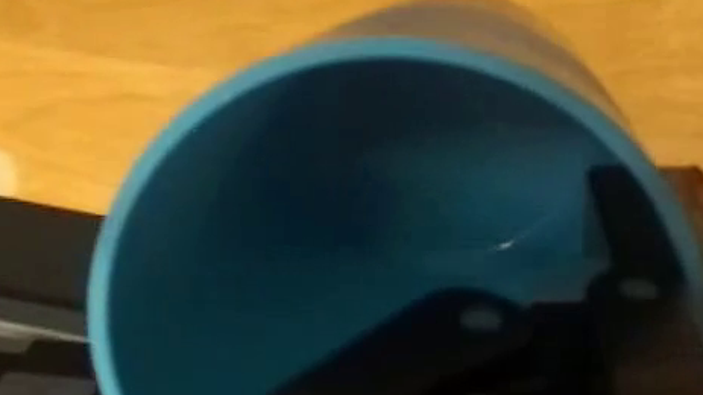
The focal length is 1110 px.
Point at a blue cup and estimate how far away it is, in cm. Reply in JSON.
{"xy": [362, 183], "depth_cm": 20.6}
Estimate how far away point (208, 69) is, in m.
0.418
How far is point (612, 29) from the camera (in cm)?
35.8
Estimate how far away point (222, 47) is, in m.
0.411
